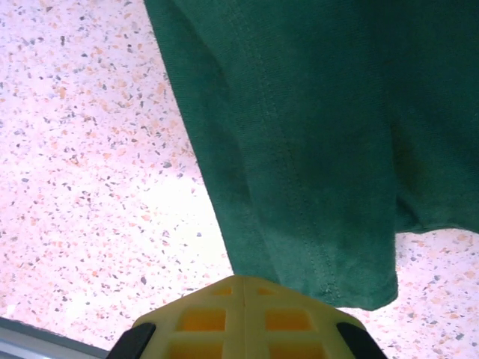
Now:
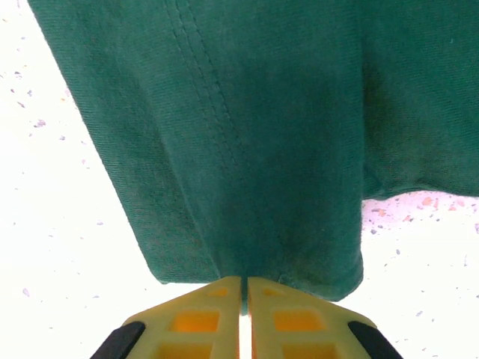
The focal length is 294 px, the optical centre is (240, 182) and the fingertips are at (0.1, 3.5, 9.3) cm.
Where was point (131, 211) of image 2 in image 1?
[224, 228]
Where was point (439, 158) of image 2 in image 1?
[463, 205]
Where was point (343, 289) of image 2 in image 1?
[376, 301]
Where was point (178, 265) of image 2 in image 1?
[254, 271]
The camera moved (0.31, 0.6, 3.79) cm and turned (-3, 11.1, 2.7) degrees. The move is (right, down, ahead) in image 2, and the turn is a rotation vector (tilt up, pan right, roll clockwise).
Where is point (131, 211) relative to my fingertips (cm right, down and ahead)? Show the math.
In image 1: (224, 228)
Lens distortion: small
Without the rotation = (224, 228) rotated by (3, -11.1, -2.7) degrees = (168, 215)
Disparity in x = 168 - 131 = 37 px
Pixels from centre = 168 - 240 = -72 px
Depth = (focal length · move right - pixels from centre · move ahead) / disparity = (294 · 0.31 - (-72) · 3.79) / 37 = (91.14 - (-272.88)) / 37 = 364.02 / 37 = 9.8 cm
Right of the camera = (x - centre x) · depth / focal length = (131 - 240) · 9.8 / 294 = -3.6 cm
Down from the camera = (y - centre y) · depth / focal length = (211 - 182) · 9.8 / 294 = 1.0 cm
From the fingertips = (right, down, depth) - fingertips = (-3.6, 1.0, 9.8) - (0.1, 3.5, 9.3) = (-3.7, -2.5, 0.5) cm
Between the fingers? no
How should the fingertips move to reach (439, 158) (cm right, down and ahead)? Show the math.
In image 1: (463, 205)
Lens distortion: small
Without the rotation = (463, 205) rotated by (3, -11.1, -2.7) degrees = (384, 180)
Disparity in x = 384 - 439 = -55 px
Pixels from centre = 384 - 240 = 144 px
Depth = (focal length · move right - pixels from centre · move ahead) / disparity = (294 · 0.31 - 144 · 3.79) / (-55) = (91.14 - 545.76) / (-55) = -454.62 / (-55) = 8.3 cm
Right of the camera = (x - centre x) · depth / focal length = (439 - 240) · 8.3 / 294 = 5.6 cm
Down from the camera = (y - centre y) · depth / focal length = (158 - 182) · 8.3 / 294 = -0.7 cm
From the fingertips = (right, down, depth) - fingertips = (5.6, -0.7, 8.3) - (0.1, 3.5, 9.3) = (5.5, -4.2, -1.0) cm
Between the fingers? no
